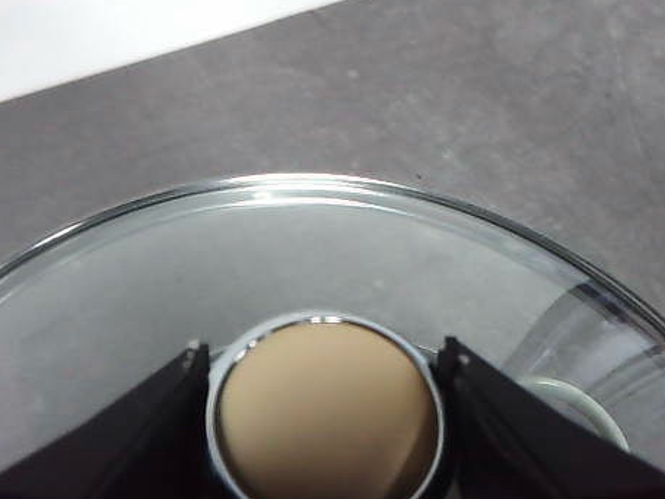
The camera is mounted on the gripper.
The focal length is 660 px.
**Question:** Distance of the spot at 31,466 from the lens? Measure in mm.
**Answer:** The depth is 85 millimetres.

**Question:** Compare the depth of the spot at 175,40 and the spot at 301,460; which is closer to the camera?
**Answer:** The spot at 301,460 is nearer the lens.

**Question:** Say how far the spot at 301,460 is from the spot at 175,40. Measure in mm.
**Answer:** About 652 millimetres apart.

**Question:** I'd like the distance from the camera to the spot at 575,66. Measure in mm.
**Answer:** Depth: 684 millimetres.

